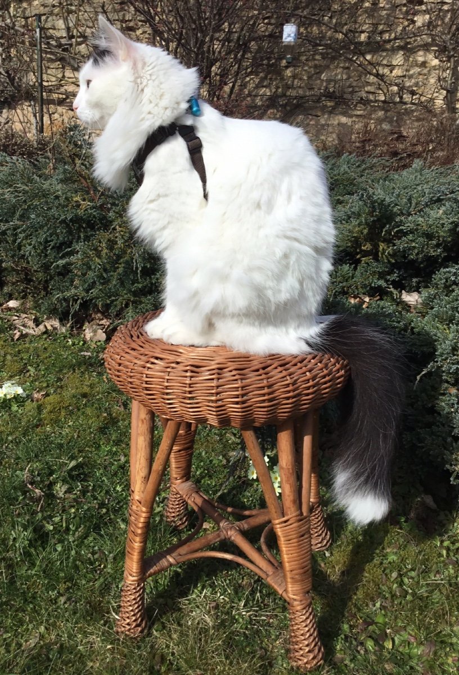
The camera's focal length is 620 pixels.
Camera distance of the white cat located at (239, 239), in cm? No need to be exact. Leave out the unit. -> 81
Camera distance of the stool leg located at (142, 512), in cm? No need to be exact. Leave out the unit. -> 90
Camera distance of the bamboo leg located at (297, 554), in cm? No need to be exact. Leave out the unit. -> 86
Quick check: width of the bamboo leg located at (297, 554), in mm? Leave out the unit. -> 40
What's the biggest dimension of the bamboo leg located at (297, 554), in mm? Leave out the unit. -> 345
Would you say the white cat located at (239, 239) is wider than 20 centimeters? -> yes
